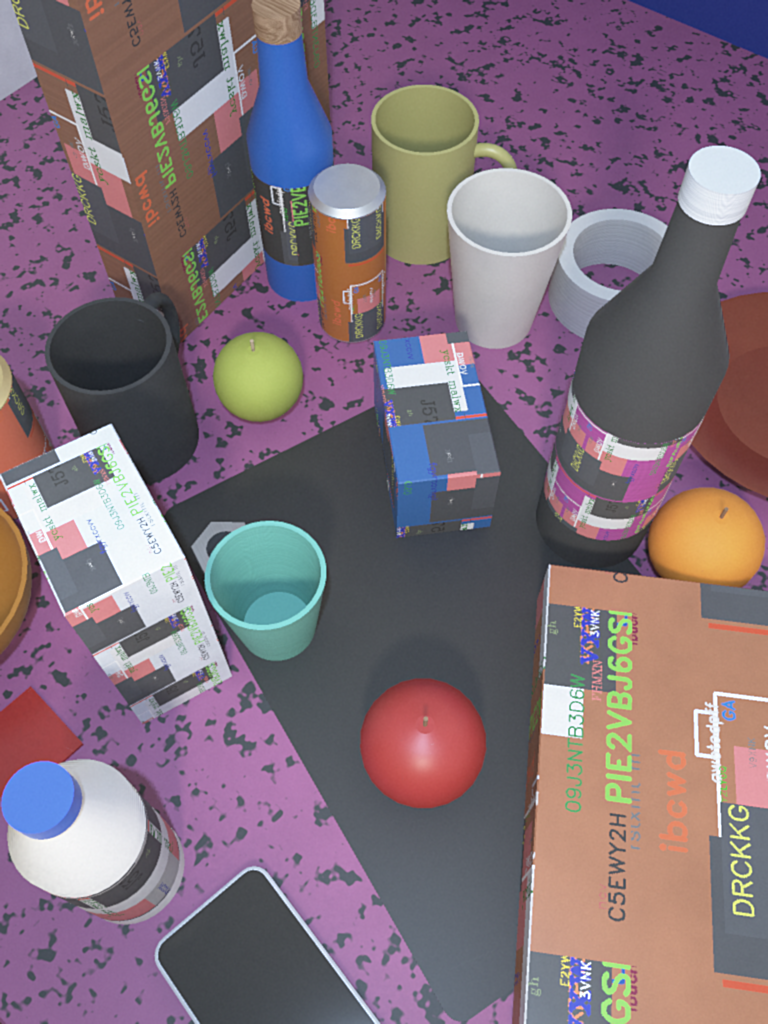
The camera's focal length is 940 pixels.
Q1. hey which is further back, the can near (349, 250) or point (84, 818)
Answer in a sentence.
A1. The farther one is the can near (349, 250).

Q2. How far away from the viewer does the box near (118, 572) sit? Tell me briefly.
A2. Close to 45.4 cm.

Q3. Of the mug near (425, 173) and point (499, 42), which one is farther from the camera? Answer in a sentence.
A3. It's point (499, 42).

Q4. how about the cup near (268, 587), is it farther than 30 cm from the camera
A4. Yes.

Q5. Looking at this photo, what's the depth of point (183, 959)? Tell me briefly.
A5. Looks like 51.4 cm.

